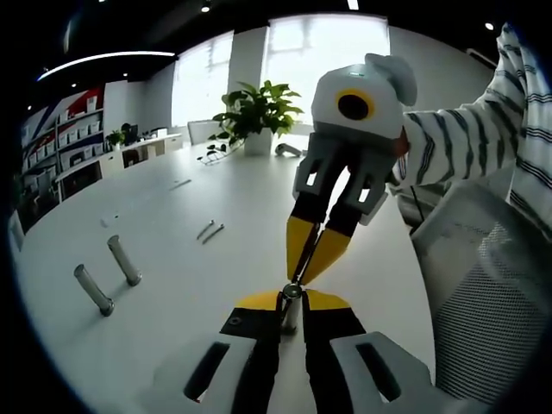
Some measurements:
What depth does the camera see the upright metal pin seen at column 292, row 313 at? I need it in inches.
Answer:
4.9
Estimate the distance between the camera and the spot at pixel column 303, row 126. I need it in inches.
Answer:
90.7
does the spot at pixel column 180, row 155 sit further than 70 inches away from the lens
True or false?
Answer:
False
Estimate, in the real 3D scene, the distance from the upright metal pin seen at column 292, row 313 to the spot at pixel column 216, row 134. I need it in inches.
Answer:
70.5
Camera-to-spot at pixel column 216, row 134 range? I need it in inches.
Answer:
61.0
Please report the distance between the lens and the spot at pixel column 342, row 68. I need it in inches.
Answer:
3.9
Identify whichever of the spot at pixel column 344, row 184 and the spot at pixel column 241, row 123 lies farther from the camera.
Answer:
spot at pixel column 241, row 123
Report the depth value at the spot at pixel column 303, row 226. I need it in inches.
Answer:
5.3
